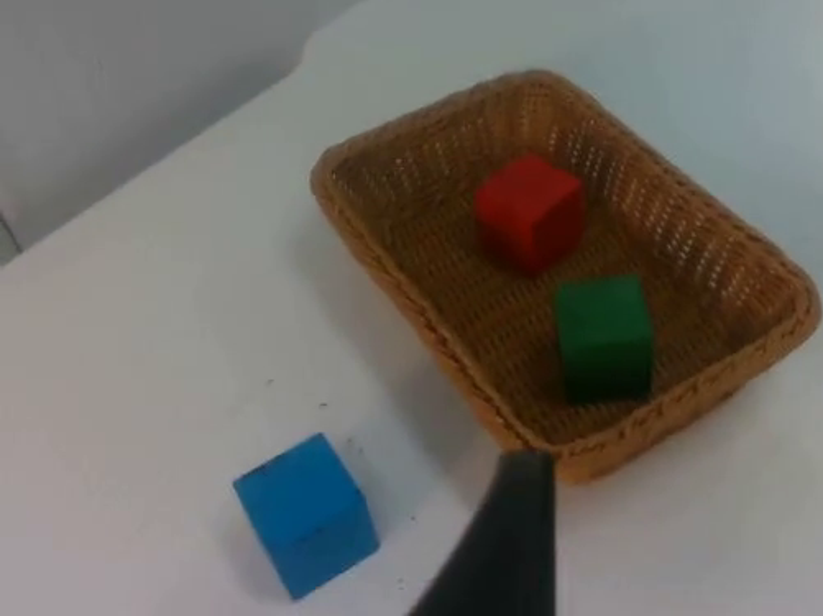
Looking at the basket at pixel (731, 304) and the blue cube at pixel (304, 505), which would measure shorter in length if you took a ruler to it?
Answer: The blue cube.
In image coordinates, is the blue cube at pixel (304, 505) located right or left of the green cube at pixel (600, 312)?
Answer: Left.
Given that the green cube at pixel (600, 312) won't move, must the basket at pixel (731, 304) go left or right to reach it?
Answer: Left.
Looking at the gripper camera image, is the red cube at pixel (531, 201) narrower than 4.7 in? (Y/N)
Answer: Y.
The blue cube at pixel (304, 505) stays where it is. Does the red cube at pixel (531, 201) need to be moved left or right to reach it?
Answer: Left.
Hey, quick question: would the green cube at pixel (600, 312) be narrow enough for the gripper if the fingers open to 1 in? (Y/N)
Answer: N.
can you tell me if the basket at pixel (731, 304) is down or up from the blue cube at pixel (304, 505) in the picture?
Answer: Up.
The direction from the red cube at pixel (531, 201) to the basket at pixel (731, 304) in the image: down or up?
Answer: Down.
